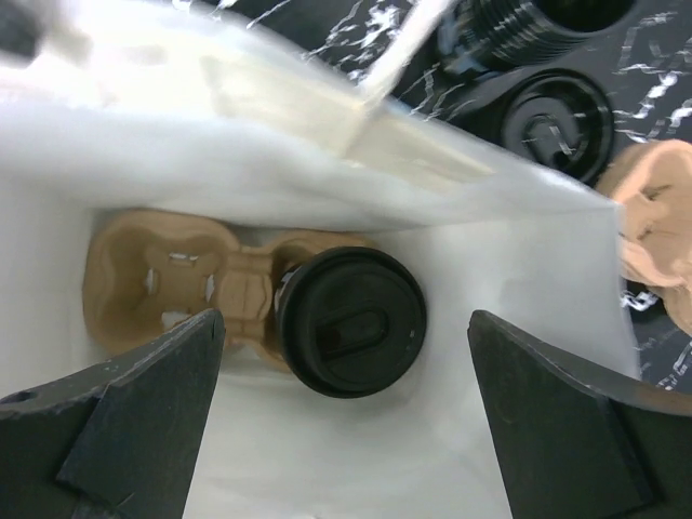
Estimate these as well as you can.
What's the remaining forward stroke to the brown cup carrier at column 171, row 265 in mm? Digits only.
94
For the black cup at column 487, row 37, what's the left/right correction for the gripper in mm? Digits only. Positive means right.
89
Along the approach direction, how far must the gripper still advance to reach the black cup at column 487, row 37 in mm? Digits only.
197
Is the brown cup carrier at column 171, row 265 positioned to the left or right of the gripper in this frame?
left
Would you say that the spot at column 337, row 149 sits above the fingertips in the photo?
yes
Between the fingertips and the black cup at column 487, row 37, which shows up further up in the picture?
the black cup at column 487, row 37
